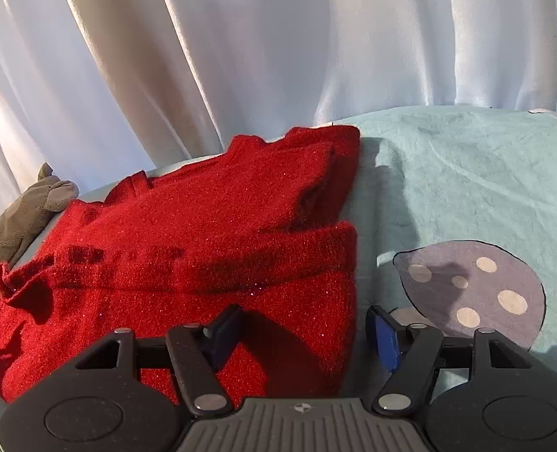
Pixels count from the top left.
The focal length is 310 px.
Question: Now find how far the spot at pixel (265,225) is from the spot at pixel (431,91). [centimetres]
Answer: roughly 32.4 cm

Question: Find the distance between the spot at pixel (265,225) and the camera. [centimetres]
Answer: 17.3 cm, roughly.

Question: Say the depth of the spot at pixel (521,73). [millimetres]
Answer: The spot at pixel (521,73) sits about 268 mm away.

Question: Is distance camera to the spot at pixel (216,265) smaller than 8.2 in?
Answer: yes

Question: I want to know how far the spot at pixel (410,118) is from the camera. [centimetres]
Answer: The camera is 30.1 cm from the spot at pixel (410,118).

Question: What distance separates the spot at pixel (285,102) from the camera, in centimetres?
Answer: About 41.5 cm.

